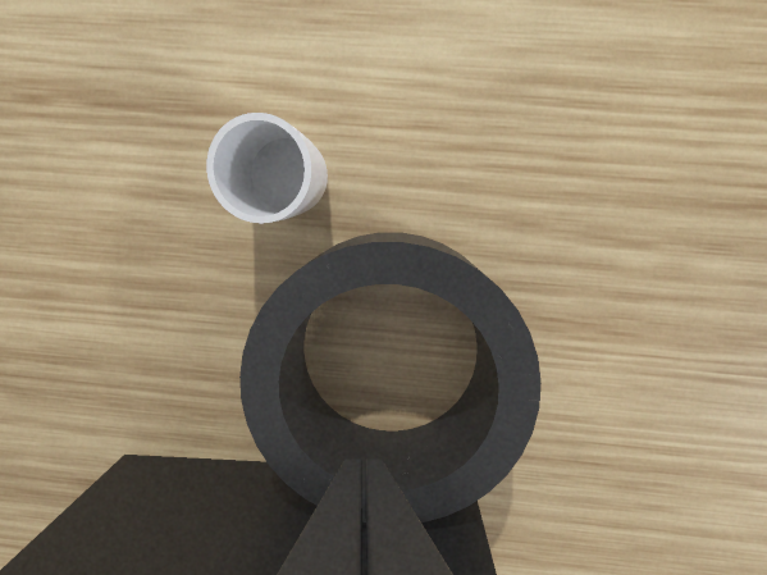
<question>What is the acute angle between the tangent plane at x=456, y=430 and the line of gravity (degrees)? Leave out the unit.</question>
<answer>0</answer>
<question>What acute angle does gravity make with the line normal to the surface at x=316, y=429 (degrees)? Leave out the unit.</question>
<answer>90</answer>
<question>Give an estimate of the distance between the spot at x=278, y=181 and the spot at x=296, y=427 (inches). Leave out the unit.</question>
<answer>4</answer>
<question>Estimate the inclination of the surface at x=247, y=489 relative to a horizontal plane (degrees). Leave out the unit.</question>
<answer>90</answer>
